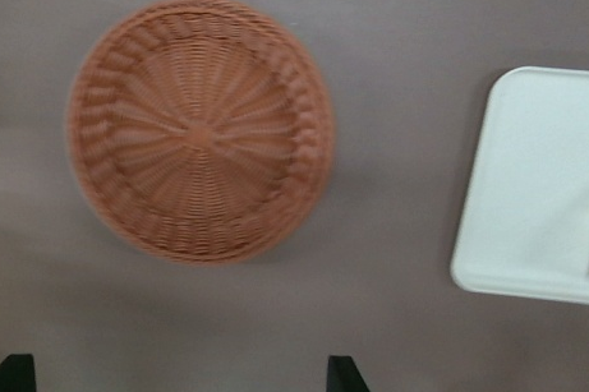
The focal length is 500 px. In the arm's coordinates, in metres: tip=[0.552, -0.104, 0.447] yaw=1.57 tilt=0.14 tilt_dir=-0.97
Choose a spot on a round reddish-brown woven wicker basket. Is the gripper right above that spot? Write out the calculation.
Round reddish-brown woven wicker basket: pixel (199, 115)
Going straight down, the gripper lands at: (251, 159)
Offset right in the image ≈ -0.059 m
Offset up in the image ≈ 0.051 m
Image right, in the arm's axes = (cos(yaw), sin(yaw)) = (cos(1.57), sin(1.57)) = (0.001, 1.000)
Image up, in the arm's axes = (-sin(yaw), cos(yaw)) = (-1.000, 0.001)
Move = offset right * image right + offset up * image up = -0.059 * (0.001, 1.000) + 0.051 * (-1.000, 0.001) = (-0.051, -0.059) m
New position = tip + move = (0.552, -0.104) + (-0.051, -0.059) = (0.501, -0.163) m
Distance to move = sqrt((-0.051)^2 + (-0.059)^2) = 0.078 m
Lined up (within 0.02 m)? 0.078 >= 0.02, so no
